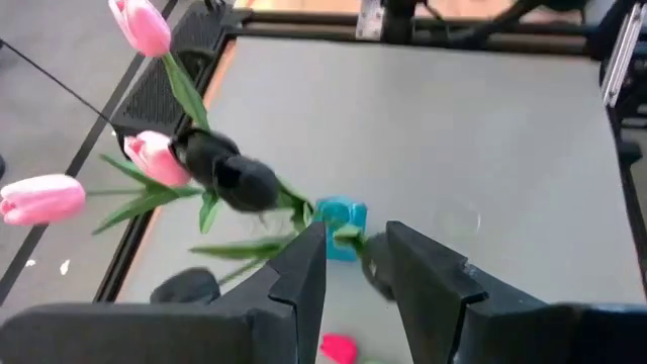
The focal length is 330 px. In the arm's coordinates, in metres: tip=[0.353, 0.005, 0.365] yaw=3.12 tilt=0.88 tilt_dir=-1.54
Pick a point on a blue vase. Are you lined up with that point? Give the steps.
Blue vase: pixel (339, 217)
Spot straight below the gripper: (353, 341)
Error right in the picture ≈ -0.013 m
Error up in the picture ≈ 0.121 m
Picture right, in the arm's axes = (cos(yaw), sin(yaw)) = (cos(3.12), sin(3.12)) = (-1.000, 0.022)
Picture up, in the arm's axes = (-sin(yaw), cos(yaw)) = (-0.022, -1.000)
Move = error right × picture right + error up × picture up = -0.013 × (-1.000, 0.022) + 0.121 × (-0.022, -1.000) = (0.010, -0.121) m
Target = tip + move = (0.353, 0.005) + (0.010, -0.121) = (0.363, -0.116) m
Distance to move = √(0.010² + (-0.121)²) = 0.121 m
Lined up (within 0.02 m)? 0.121 ≥ 0.02, so no
